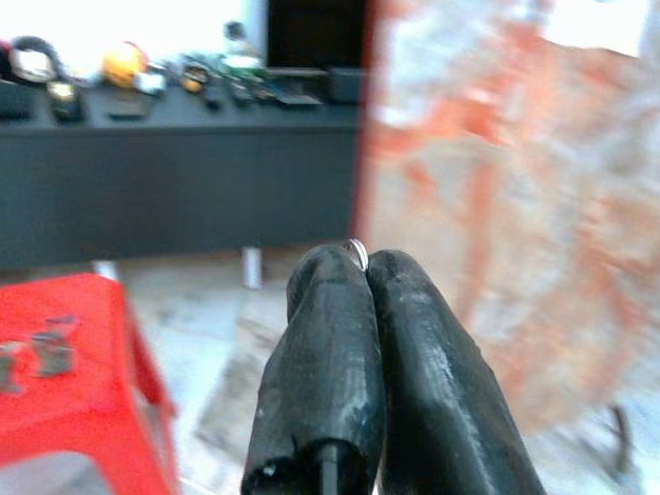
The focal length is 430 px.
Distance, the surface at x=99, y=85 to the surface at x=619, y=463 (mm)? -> 1541 millimetres
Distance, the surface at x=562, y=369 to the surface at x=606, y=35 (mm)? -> 540 millimetres
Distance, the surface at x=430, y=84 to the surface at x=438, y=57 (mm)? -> 22 millimetres
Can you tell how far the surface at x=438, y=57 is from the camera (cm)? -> 34 centimetres
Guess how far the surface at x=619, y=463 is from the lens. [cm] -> 97 centimetres
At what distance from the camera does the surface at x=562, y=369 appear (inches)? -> 28 inches
